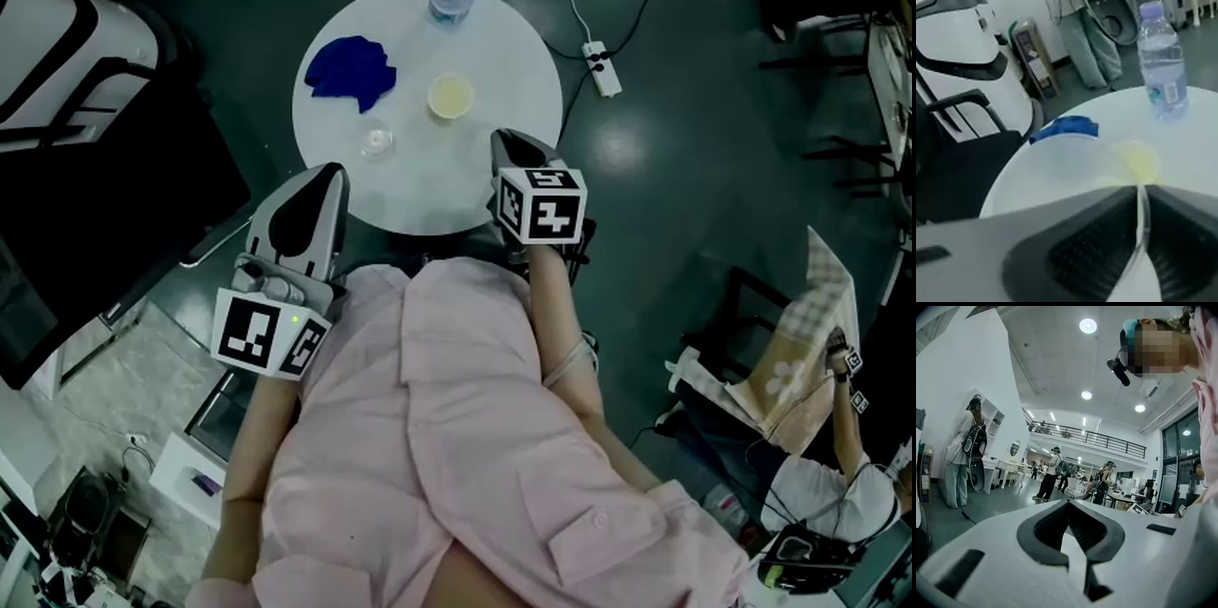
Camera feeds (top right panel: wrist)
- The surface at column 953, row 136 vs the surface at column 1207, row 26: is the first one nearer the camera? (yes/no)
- Yes
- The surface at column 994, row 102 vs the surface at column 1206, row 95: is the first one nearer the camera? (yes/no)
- No
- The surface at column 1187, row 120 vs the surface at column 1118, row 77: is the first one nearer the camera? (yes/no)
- Yes
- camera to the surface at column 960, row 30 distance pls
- ~89.2 centimetres
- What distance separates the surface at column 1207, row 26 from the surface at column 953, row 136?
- ~262.6 centimetres
